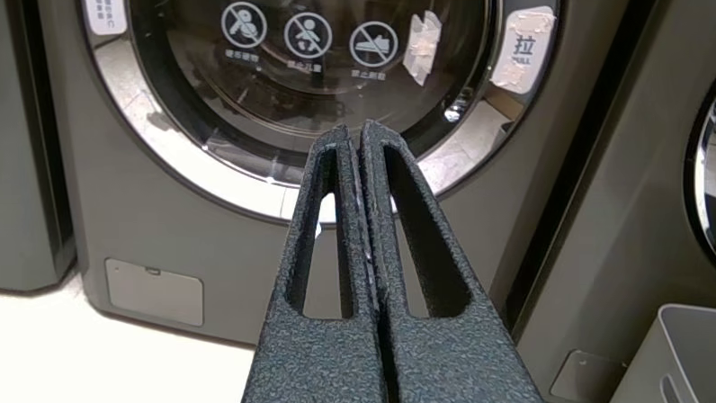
Depth to pixel (x=172, y=202), please. Give it in m. Return JSON.
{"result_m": 0.841}
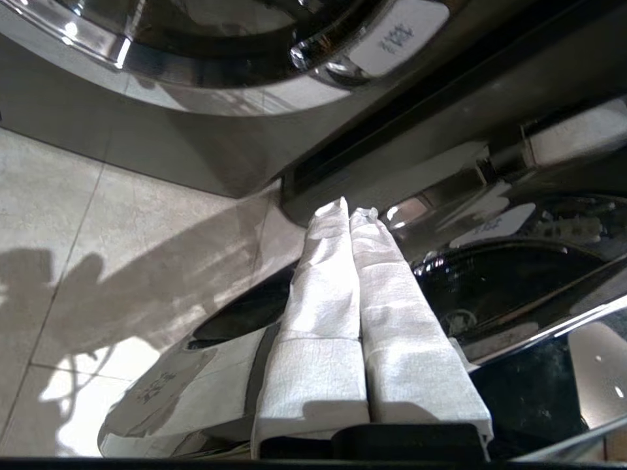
Depth to pixel (x=381, y=156), please. Give it in m. Return JSON.
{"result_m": 0.693}
